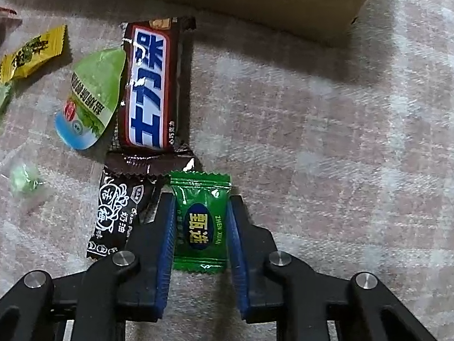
Question: Is the dark blue oval label too wide for the fingers, given they open to 30 mm? (yes/no)
Answer: No.

Question: How far should the dark blue oval label @ (196, 221) move left/right, up/down and forward/back, in the camera's frame, to reach where the green candy packet @ (201, 194) is? In millimeters, please. Positive means left and up and forward.
Answer: -2, +12, +1

